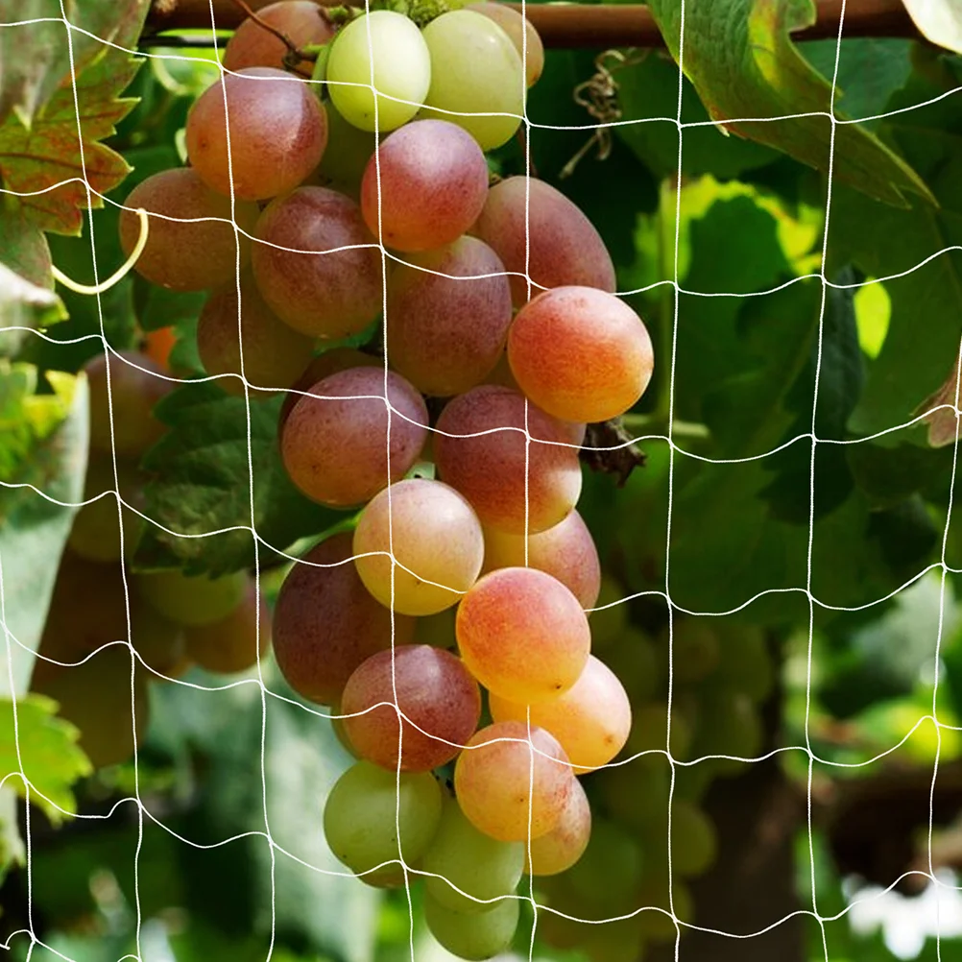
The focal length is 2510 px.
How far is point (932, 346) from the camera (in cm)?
46.6
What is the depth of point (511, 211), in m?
0.391
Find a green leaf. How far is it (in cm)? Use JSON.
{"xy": [219, 484], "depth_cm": 47.1}
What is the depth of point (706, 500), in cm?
51.0
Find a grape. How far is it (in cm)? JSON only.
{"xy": [329, 623], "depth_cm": 38.7}
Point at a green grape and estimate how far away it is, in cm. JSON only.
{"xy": [474, 77], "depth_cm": 38.7}
